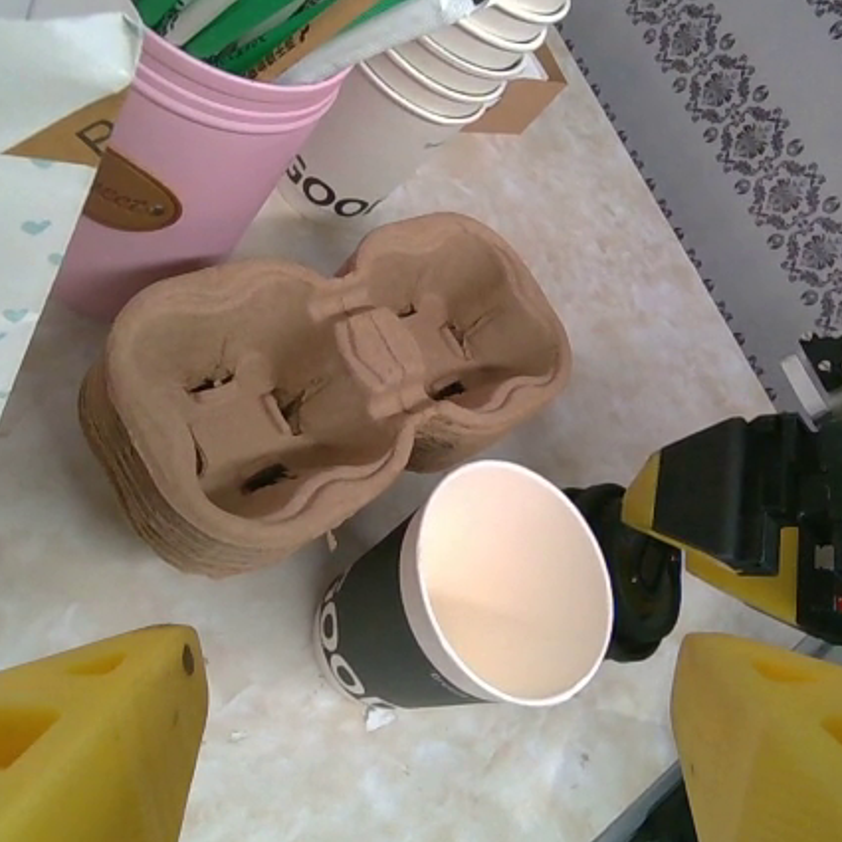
**How far is the brown pulp cup carrier at (260, 395) from where the picture was taken in millimetres? Leave out the unit.**
325

**To pick up the brown pulp cup carrier at (260, 395), how wide is it across in millimetres? Leave out the unit.**
101

